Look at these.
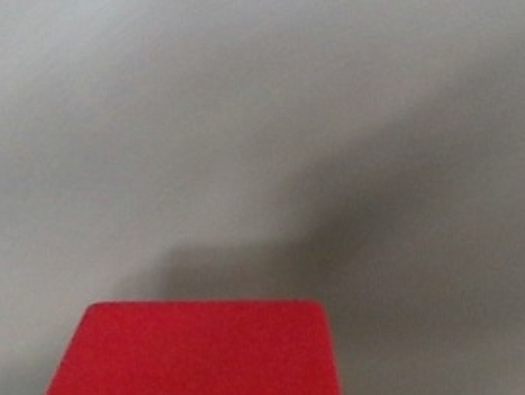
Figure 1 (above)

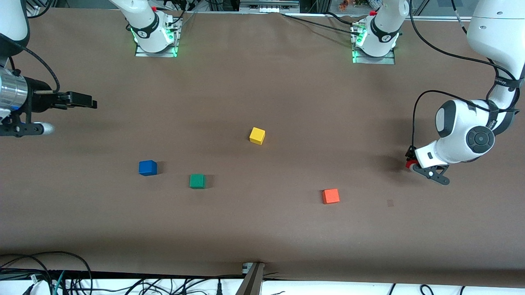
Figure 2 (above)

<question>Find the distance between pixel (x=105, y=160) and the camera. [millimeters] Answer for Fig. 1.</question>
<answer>189</answer>
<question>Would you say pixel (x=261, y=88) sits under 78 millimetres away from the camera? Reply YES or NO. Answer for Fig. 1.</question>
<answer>NO.</answer>
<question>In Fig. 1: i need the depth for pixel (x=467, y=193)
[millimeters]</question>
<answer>194</answer>
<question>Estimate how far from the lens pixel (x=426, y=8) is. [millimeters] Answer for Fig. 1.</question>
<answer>182</answer>
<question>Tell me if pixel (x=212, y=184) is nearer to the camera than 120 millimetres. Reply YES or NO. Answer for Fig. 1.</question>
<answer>NO.</answer>
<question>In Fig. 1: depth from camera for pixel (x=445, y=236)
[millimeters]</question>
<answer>197</answer>
